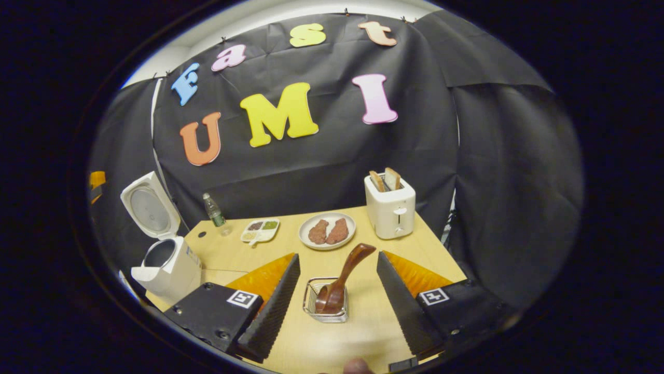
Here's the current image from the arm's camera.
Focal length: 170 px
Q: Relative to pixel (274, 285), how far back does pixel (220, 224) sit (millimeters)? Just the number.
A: 514
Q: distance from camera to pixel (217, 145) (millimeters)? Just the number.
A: 705
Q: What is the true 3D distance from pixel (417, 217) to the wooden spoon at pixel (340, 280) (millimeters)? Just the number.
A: 412
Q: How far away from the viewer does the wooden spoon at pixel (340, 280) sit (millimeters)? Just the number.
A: 253
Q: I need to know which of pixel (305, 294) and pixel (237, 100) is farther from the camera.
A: pixel (237, 100)
